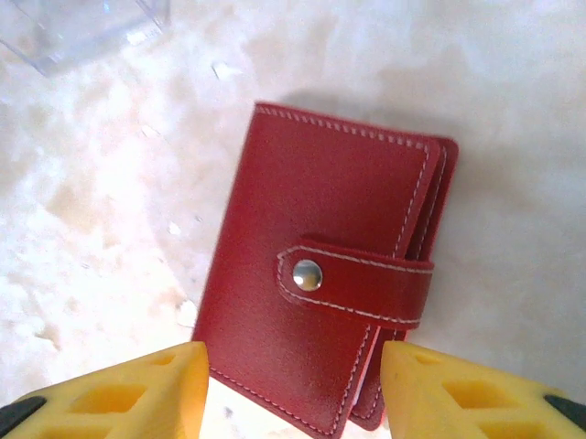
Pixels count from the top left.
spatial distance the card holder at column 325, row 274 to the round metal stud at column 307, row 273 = 6 millimeters
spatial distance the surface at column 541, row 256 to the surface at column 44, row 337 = 256 millimeters
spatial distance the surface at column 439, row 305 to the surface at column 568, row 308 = 36 millimeters
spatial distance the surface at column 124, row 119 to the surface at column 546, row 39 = 190 millimeters
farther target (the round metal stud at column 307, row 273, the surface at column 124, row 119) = the surface at column 124, row 119
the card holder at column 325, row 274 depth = 113 millimeters
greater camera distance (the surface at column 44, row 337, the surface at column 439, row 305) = the surface at column 44, row 337
